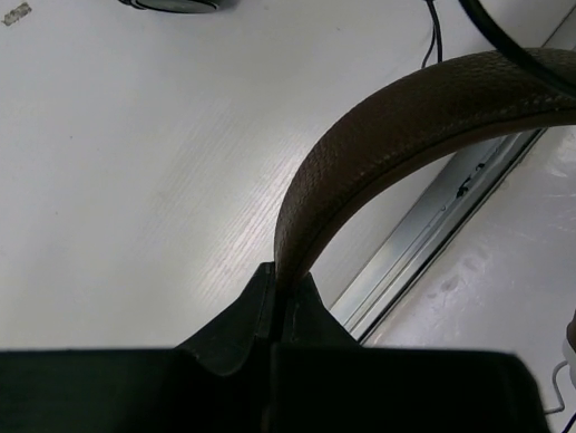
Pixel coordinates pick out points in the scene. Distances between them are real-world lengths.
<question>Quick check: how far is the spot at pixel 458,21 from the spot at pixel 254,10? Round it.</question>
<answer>16cm</answer>
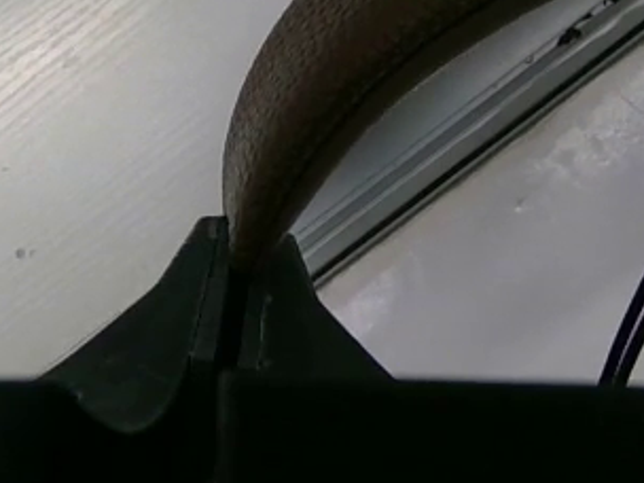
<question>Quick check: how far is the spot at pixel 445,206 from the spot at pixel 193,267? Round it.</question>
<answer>25cm</answer>
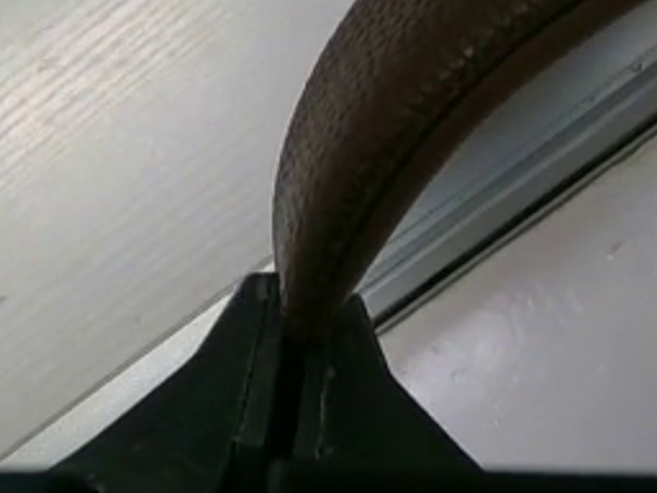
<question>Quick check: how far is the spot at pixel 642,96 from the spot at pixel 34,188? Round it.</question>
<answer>21cm</answer>
